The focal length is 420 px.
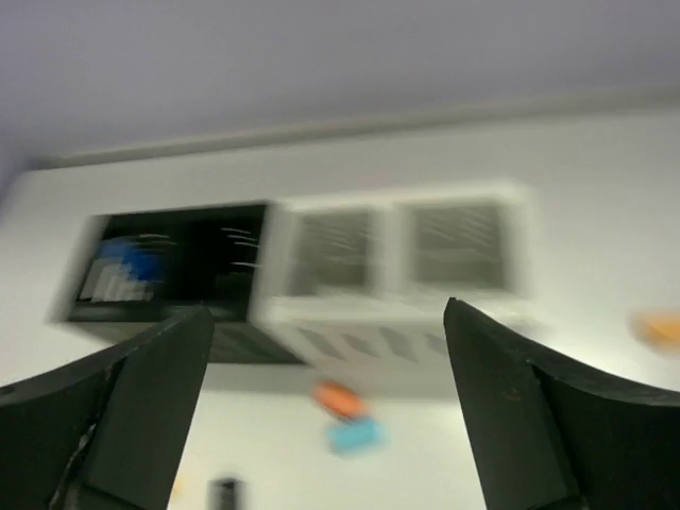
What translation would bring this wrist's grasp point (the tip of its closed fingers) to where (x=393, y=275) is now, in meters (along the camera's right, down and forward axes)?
(0.040, -0.007, 0.133)

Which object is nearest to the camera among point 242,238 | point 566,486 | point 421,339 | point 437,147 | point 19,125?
point 566,486

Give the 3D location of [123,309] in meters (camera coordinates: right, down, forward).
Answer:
(-0.170, 0.040, 0.325)

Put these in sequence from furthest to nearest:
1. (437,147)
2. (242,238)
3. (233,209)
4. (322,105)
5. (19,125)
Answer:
1. (19,125)
2. (322,105)
3. (437,147)
4. (242,238)
5. (233,209)

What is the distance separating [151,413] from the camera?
0.10 meters

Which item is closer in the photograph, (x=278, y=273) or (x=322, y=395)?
(x=278, y=273)

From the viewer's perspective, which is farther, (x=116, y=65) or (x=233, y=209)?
(x=116, y=65)

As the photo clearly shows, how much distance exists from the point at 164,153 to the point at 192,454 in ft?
1.43

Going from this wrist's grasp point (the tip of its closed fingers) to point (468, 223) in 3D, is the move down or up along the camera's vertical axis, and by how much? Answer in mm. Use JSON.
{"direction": "up", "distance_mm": 46}

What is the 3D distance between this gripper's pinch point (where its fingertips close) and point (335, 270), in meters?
0.23

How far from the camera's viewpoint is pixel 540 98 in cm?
50.4

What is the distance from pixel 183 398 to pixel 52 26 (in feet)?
1.85

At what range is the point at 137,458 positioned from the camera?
0.319 ft

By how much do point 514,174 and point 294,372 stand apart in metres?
0.31

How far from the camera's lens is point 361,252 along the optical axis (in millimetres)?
364

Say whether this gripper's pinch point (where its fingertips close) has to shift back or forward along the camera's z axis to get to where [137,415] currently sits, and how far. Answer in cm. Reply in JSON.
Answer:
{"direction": "back", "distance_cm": 5.2}

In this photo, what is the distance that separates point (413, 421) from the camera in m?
0.35

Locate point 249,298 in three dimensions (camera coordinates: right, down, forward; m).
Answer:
(-0.067, 0.029, 0.302)

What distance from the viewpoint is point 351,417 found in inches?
14.06

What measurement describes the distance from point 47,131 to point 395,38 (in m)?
0.56

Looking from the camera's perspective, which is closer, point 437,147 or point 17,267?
point 437,147

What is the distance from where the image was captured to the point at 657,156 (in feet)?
1.37

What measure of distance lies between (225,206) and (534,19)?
0.36 meters

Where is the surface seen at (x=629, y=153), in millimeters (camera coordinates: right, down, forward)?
(296, -107, 427)

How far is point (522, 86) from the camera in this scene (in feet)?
1.62

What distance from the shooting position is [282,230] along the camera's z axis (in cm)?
33.3

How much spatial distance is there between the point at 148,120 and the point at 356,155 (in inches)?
12.67
